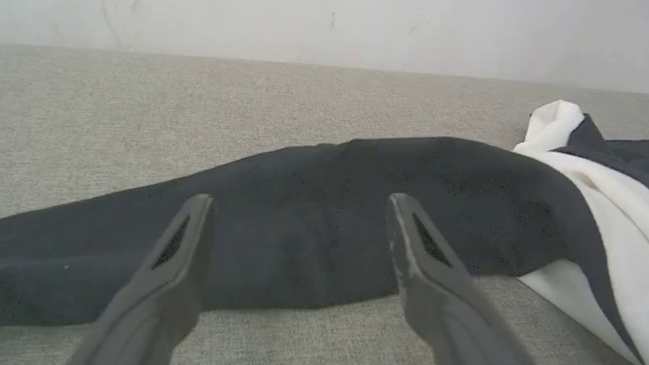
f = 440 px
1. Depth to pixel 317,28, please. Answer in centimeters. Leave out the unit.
54.4
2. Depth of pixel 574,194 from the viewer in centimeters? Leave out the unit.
19.3
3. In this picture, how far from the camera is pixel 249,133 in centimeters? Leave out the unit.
27.9
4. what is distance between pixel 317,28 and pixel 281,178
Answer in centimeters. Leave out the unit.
38.1
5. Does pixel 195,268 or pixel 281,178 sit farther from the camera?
pixel 281,178
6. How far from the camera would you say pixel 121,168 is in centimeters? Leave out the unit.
23.5
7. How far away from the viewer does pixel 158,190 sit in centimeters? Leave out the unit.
21.5
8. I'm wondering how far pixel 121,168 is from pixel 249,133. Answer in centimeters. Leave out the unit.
7.9
